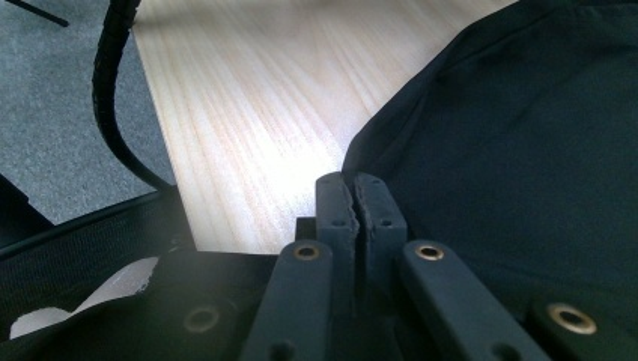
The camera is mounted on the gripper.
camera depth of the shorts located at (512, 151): 15.5 centimetres
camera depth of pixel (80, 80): 103.6 centimetres
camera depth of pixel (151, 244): 26.5 centimetres
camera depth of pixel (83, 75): 104.4 centimetres
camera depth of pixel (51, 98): 100.3 centimetres
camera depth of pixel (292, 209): 11.2 centimetres
